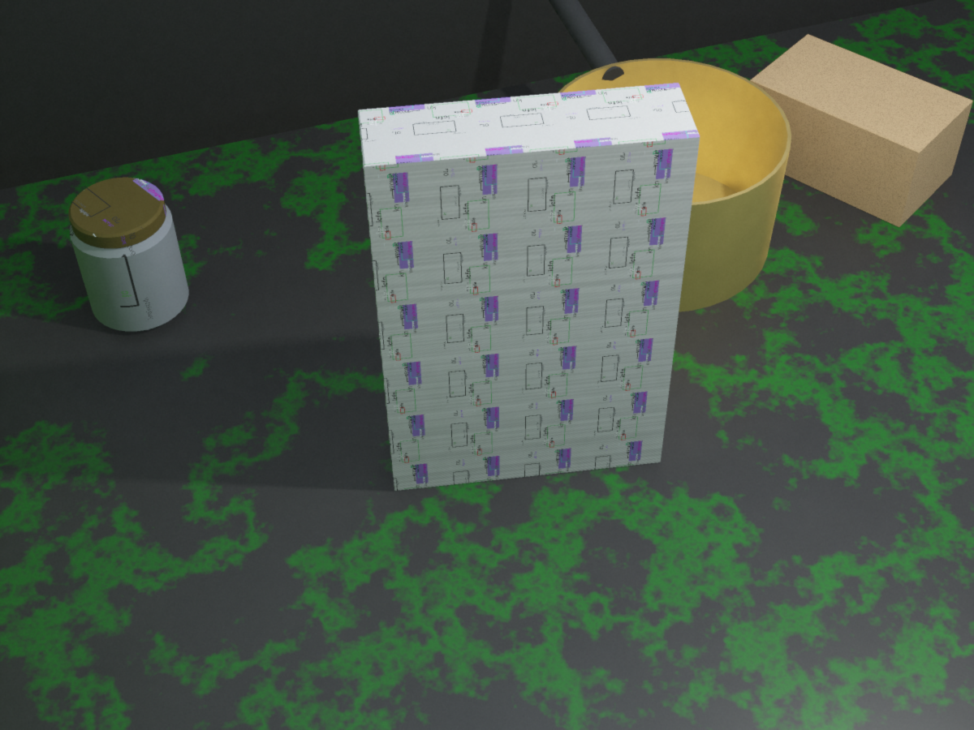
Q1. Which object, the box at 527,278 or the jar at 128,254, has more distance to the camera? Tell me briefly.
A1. Looks like the jar.

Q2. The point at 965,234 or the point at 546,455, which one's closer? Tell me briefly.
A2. It's the point at 546,455.

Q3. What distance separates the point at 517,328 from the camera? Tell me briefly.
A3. 90 centimetres or so.

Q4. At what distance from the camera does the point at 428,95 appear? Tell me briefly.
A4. It's 139 centimetres away.

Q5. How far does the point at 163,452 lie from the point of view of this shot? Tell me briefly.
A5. That's 103 centimetres.

